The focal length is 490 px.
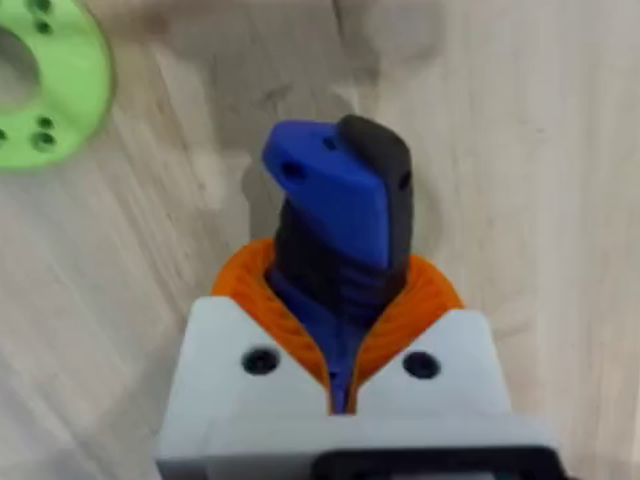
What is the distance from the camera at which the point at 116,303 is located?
276 mm

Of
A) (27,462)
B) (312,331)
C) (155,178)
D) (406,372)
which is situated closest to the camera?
(406,372)

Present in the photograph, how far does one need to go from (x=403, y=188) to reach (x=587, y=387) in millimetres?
343

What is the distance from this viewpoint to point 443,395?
13.1cm

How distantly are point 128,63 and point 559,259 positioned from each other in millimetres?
287

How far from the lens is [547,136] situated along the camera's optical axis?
0.287 metres

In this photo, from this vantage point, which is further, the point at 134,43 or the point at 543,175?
the point at 543,175

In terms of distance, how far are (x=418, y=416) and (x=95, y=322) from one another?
0.216 meters

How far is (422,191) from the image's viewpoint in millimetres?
285

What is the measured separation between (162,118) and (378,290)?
0.143 m

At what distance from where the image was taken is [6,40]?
20.7 cm

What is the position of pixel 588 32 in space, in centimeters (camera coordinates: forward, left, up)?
(26.5, -14.8, 11.4)

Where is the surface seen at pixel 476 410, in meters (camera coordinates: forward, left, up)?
(0.127, -0.041, -0.044)

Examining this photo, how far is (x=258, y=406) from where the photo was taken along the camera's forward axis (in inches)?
4.99

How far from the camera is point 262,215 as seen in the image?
271mm

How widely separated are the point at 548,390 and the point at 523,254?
139mm

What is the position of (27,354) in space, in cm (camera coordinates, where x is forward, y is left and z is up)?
(27.8, 16.6, -6.5)

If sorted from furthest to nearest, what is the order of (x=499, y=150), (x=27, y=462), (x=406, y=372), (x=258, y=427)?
(x=27, y=462), (x=499, y=150), (x=406, y=372), (x=258, y=427)

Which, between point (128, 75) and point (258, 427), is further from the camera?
point (128, 75)

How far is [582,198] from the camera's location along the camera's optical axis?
311 millimetres

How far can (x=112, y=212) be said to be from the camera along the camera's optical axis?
25.3 cm

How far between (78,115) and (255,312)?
12.6 cm

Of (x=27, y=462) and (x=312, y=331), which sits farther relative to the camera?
(x=27, y=462)
